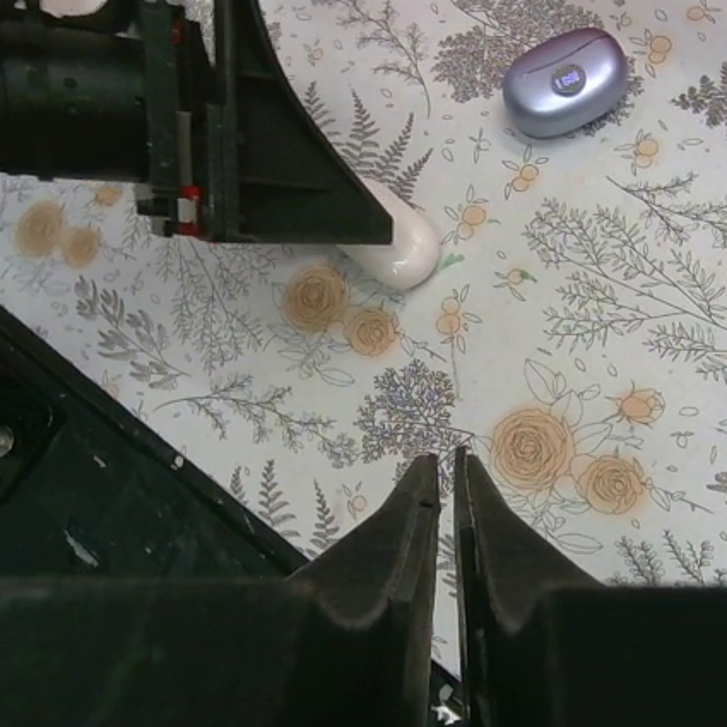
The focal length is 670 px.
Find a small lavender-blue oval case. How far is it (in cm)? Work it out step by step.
Location: (572, 77)
Opposite edges: (509, 110), (624, 53)
Apparent size = sqrt((624 - 509)**2 + (110 - 53)**2) = 128 px
Actual size ~ 6.2 cm
Distance = focal length * actual size / apparent size = 670 * 6.2 / 128 = 32.5 cm
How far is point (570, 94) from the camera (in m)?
0.328
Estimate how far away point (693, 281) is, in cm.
32.0
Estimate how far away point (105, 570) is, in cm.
37.4
